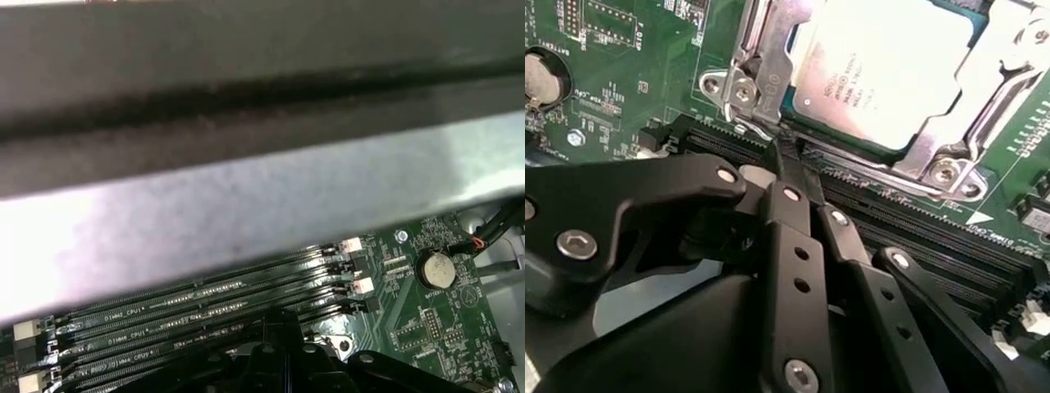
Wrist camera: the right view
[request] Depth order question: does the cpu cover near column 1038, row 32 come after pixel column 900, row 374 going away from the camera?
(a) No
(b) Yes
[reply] (b) Yes
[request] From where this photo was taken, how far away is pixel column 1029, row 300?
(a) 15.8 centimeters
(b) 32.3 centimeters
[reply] (a) 15.8 centimeters
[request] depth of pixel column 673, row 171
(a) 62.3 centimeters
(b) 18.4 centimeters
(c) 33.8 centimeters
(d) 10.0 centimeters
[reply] (d) 10.0 centimeters
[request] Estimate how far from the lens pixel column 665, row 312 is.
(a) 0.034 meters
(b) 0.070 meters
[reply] (b) 0.070 meters
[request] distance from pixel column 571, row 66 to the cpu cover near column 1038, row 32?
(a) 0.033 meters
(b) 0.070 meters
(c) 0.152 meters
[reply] (c) 0.152 meters
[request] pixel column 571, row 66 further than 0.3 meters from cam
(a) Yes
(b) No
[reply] (b) No
